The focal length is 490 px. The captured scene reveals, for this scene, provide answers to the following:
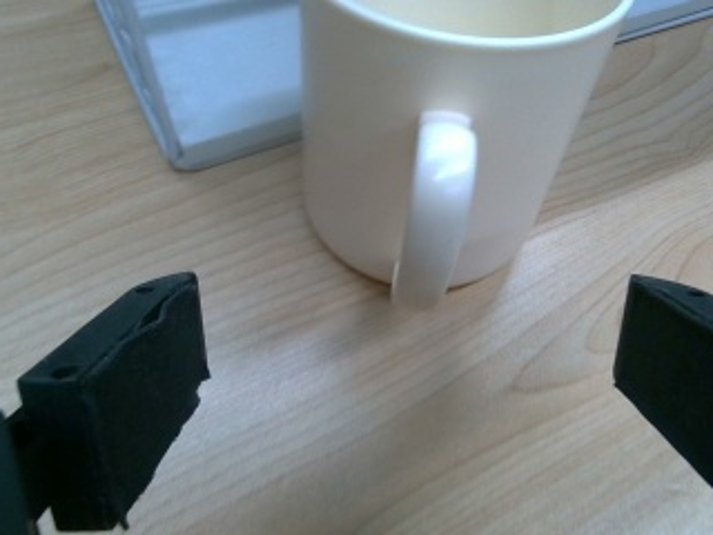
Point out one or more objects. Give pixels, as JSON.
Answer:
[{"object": "mug", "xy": [411, 134]}]

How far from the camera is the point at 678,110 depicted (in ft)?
0.778

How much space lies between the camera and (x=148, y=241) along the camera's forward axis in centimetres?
17.6

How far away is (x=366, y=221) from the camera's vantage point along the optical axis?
0.146 meters

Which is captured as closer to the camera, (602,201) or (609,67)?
(602,201)

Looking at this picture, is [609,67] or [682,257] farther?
[609,67]

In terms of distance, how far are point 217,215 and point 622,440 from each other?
156 millimetres

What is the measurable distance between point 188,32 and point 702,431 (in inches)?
9.65

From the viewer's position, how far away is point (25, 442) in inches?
2.42

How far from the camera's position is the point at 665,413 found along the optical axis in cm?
7.8

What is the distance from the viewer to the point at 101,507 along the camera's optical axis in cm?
6.5

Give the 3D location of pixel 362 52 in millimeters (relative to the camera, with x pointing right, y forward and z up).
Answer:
(1, 105, 47)

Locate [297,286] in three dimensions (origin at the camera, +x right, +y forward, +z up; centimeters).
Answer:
(-2.0, 16.8, -0.7)

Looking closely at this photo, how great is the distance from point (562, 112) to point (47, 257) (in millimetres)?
170

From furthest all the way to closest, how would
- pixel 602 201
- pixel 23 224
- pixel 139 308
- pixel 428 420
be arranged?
1. pixel 602 201
2. pixel 23 224
3. pixel 428 420
4. pixel 139 308

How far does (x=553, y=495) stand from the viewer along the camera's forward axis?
0.133 meters

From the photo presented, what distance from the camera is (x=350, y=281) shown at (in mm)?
170

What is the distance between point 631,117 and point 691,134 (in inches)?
1.12
